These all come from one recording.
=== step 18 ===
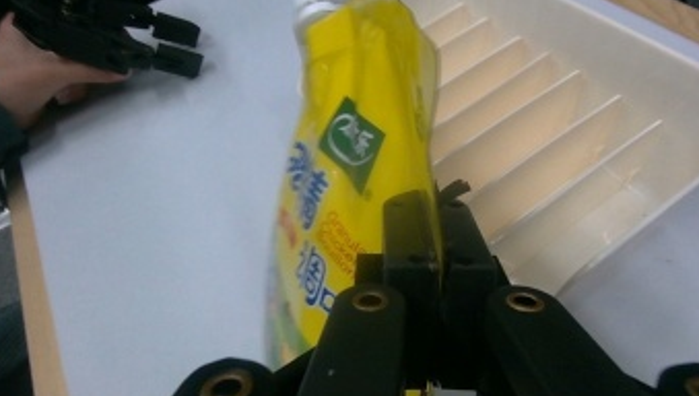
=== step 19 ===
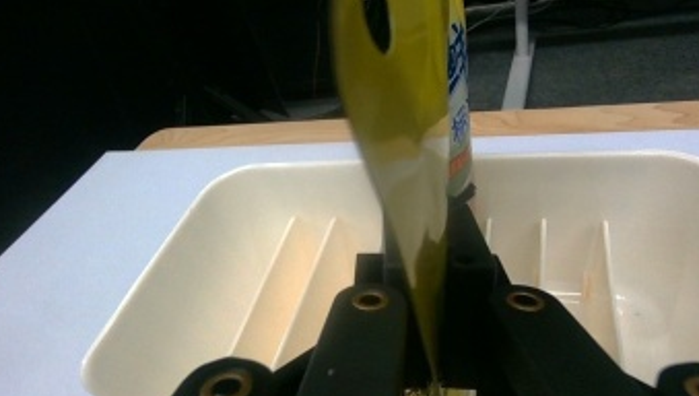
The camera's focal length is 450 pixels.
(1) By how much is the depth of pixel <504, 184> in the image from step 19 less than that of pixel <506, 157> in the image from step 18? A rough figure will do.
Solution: 7 cm
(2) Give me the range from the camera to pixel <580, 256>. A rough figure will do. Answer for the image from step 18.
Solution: 25 cm
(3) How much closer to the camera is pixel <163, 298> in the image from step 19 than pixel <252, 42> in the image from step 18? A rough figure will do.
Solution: 24 cm
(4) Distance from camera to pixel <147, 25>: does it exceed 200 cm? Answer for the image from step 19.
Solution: no
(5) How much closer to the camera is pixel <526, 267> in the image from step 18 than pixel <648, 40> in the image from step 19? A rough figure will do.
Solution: 131 cm
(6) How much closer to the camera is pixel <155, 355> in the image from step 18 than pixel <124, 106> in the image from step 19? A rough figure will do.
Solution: 93 cm
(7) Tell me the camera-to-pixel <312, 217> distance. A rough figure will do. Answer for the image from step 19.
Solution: 25 cm
